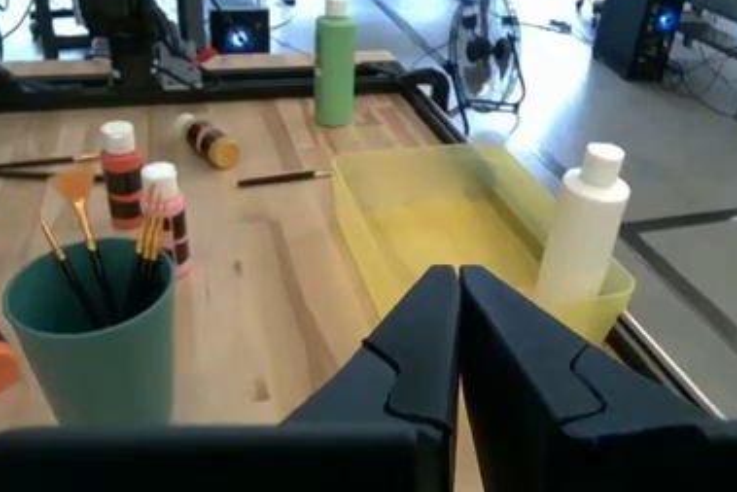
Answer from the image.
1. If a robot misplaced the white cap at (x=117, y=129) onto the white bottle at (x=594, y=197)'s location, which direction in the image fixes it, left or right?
Left
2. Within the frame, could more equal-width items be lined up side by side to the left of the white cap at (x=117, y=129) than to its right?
No
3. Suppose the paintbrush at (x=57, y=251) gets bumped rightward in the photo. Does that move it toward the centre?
Yes
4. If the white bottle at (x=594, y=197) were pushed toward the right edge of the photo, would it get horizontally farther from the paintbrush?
Yes
